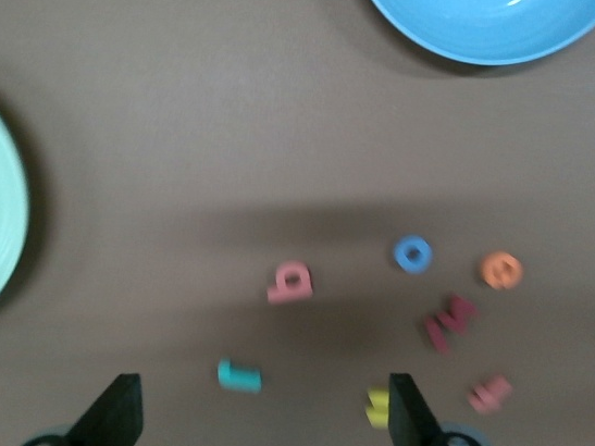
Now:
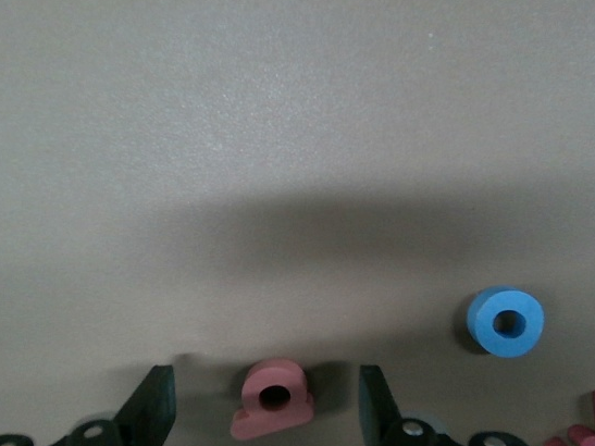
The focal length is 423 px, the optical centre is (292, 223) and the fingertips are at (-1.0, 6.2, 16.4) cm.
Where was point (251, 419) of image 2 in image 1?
[280, 292]
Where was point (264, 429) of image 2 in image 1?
[287, 298]
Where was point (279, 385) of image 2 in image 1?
[295, 273]
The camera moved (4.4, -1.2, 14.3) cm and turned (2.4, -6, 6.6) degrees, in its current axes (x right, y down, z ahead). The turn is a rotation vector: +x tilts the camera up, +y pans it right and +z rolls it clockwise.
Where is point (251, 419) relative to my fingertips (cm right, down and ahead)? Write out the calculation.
Match in image 1: (280, 292)
Lens distortion: small
With the camera's turn undone = (280, 292) rotated by (-2.4, 6, -6.6) degrees = (333, 309)
Disparity in y = 309 − 419 = -110 px
Pixels from centre = 309 − 223 = 86 px
Depth = (focal length × move down − pixels from centre × move ahead) ÷ disparity = (423 × (-1.2) − 86 × 14.3) ÷ (-110) = (-507.6 − 1229.8) ÷ (-110) = -1737.4 ÷ (-110) = 15.8 cm
Right of the camera = (x − centre x) × depth ÷ focal length = (251 − 292) × 15.8 ÷ 423 = -1.5 cm
Down from the camera = (y − centre y) × depth ÷ focal length = (419 − 223) × 15.8 ÷ 423 = 7.3 cm
Offset = (right, down, depth) − fingertips = (-1.5, 7.3, 15.8) − (-1.0, 6.2, 16.4) = (-0.5, 1.1, -0.6) cm
Between the fingers? maybe
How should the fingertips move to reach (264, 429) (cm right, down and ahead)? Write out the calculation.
Match in image 1: (287, 298)
Lens distortion: small
With the camera's turn undone = (287, 298) rotated by (-2.4, 6, -6.6) degrees = (341, 314)
Disparity in y = 314 − 429 = -115 px
Pixels from centre = 314 − 223 = 91 px
Depth = (focal length × move down − pixels from centre × move ahead) ÷ disparity = (423 × (-1.2) − 91 × 14.3) ÷ (-115) = (-507.6 − 1301.3) ÷ (-115) = -1808.9 ÷ (-115) = 15.7 cm
Right of the camera = (x − centre x) × depth ÷ focal length = (264 − 292) × 15.7 ÷ 423 = -1.0 cm
Down from the camera = (y − centre y) × depth ÷ focal length = (429 − 223) × 15.7 ÷ 423 = 7.6 cm
Offset = (right, down, depth) − fingertips = (-1.0, 7.6, 15.7) − (-1.0, 6.2, 16.4) = (0.0, 1.4, -0.7) cm
Between the fingers? maybe
